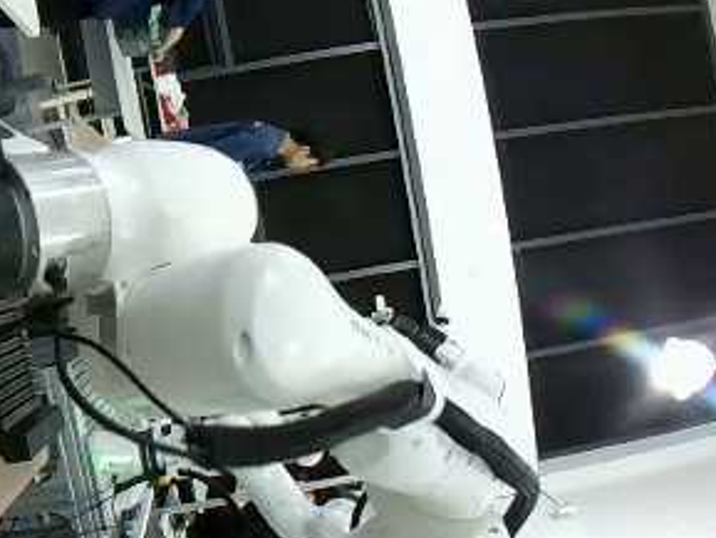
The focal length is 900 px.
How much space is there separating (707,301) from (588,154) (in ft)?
4.28

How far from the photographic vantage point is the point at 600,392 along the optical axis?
577.2 centimetres

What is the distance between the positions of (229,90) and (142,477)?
3653 millimetres

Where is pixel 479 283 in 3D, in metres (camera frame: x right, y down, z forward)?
(0.755, 0.083, 5.526)

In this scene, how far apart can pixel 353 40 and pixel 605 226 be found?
1971mm

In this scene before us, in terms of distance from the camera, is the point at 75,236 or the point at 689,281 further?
the point at 689,281

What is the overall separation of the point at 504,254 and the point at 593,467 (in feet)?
5.09

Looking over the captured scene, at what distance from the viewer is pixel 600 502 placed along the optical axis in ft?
17.41

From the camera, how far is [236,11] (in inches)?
206.86

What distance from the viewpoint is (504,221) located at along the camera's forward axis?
551.9 cm

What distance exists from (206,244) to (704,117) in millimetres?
5824

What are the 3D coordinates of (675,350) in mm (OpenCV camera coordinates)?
(1683, 391, 4526)

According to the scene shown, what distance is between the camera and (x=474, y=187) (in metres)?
5.48

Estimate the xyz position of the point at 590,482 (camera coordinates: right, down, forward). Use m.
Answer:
(1.539, 1.329, 5.573)

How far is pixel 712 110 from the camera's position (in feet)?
18.80

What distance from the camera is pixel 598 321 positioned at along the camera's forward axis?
225.35 inches

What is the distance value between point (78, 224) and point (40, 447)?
58.8cm

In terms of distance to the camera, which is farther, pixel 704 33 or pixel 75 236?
pixel 704 33

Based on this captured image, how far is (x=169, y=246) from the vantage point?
526mm

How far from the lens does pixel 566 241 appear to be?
5.65 meters
